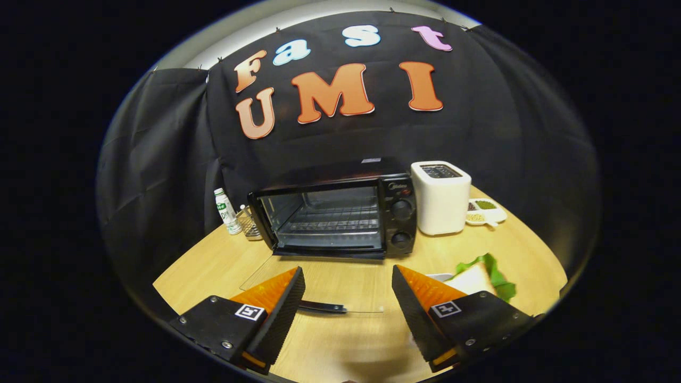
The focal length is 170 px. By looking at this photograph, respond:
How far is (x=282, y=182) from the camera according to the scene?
357 mm

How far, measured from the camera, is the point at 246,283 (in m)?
0.306

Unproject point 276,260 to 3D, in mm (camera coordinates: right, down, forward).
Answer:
(-170, 173, 379)

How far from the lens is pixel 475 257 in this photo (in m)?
0.261

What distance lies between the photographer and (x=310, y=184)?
0.296 meters

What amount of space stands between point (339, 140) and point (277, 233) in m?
0.529

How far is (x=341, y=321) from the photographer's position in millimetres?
210

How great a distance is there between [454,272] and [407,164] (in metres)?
0.564

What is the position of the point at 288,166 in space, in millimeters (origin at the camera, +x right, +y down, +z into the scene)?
(-286, -181, 818)

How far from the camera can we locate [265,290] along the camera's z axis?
9.6 centimetres

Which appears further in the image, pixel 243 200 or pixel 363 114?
pixel 243 200

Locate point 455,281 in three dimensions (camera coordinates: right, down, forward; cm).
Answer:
(13.8, 11.9, 16.4)

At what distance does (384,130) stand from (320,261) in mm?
618

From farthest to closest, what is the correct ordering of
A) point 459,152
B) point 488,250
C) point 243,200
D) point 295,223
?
point 243,200, point 459,152, point 295,223, point 488,250

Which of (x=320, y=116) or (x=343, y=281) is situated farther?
(x=320, y=116)

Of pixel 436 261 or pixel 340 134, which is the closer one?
pixel 436 261

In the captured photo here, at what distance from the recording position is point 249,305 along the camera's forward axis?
74 mm

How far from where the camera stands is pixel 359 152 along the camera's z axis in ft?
2.384

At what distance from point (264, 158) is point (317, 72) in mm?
566

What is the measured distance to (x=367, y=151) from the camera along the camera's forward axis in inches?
28.28

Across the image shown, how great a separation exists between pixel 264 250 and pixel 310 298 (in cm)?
23.3

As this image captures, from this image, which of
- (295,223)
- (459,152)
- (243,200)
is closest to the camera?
(295,223)

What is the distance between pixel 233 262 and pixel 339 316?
1.143 feet
